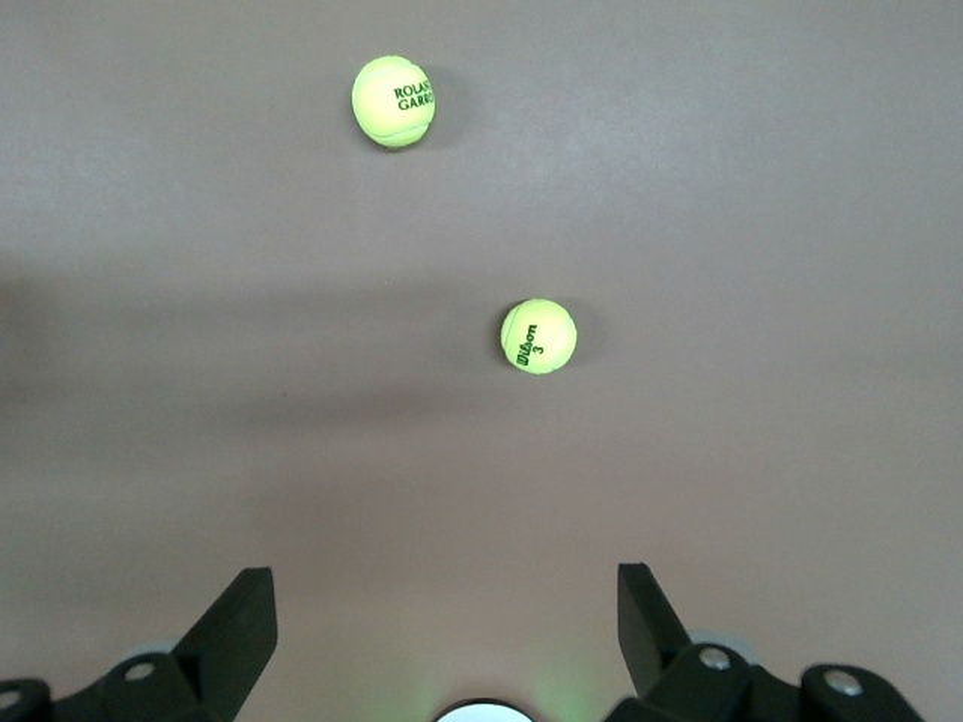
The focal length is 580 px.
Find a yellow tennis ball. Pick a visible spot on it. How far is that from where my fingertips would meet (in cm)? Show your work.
Where the fingertips would meet: pixel (446, 575), depth: about 16.4 cm
Yellow tennis ball: pixel (393, 97), depth: about 45.9 cm
Forward = object depth - fingertip depth = 45.9 - 16.4 = 29.5 cm
Right of the fingertips: about -6.2 cm
Down from the fingertips: about -27.1 cm
Distance = sqrt(forward^2 + right^2 + down^2) = sqrt(29.5^2 + (-6.2)^2 + (-27.1)^2) = 40.5 cm
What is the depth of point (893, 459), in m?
0.60
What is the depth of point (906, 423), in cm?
59.2
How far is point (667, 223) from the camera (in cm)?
54.1
